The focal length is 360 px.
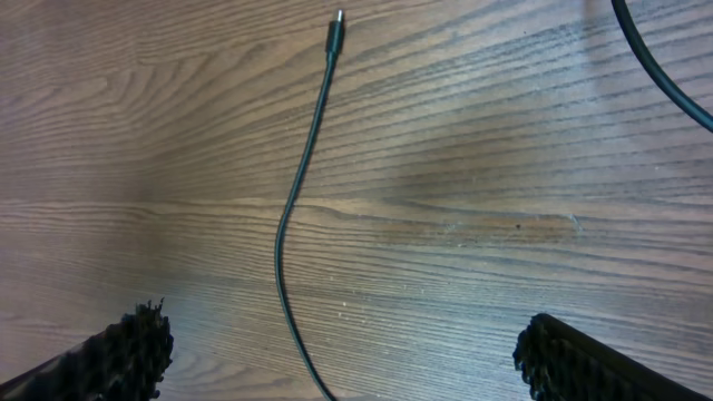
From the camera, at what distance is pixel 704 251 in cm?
18.9

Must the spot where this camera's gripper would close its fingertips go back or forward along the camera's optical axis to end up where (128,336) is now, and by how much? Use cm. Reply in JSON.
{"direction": "back", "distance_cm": 1.8}

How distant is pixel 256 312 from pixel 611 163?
0.29 m

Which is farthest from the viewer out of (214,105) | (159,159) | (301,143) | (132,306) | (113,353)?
(132,306)

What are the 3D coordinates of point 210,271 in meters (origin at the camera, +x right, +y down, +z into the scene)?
(-0.134, 0.068, 0.337)

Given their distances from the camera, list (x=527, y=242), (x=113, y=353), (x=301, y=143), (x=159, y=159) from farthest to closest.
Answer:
(x=159, y=159) → (x=301, y=143) → (x=527, y=242) → (x=113, y=353)

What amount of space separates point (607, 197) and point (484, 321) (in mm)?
108

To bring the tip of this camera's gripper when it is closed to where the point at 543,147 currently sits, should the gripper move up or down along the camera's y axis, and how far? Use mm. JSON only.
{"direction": "up", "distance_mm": 65}

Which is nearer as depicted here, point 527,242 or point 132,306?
point 527,242

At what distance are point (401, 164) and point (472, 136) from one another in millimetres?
49

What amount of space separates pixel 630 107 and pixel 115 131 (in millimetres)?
415

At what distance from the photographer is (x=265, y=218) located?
300 millimetres

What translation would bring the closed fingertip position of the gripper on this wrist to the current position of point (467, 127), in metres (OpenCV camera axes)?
(0.071, -0.079, 0.130)

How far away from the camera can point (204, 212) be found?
32.6 centimetres

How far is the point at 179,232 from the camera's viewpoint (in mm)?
343

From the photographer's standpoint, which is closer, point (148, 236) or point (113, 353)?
point (113, 353)

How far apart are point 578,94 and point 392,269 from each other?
159mm

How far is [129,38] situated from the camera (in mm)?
322

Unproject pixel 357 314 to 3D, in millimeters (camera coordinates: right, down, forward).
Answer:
(3, 90, 283)

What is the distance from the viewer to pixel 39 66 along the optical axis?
38.0cm

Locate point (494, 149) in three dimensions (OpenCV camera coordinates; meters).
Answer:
(0.086, -0.030, 0.221)

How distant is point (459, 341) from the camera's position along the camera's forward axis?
0.832ft

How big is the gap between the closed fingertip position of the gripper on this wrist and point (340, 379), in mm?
237

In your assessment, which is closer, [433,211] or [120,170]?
[433,211]

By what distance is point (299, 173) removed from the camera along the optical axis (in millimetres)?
272

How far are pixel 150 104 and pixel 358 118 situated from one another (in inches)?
8.05

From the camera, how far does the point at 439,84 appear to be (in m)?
0.23
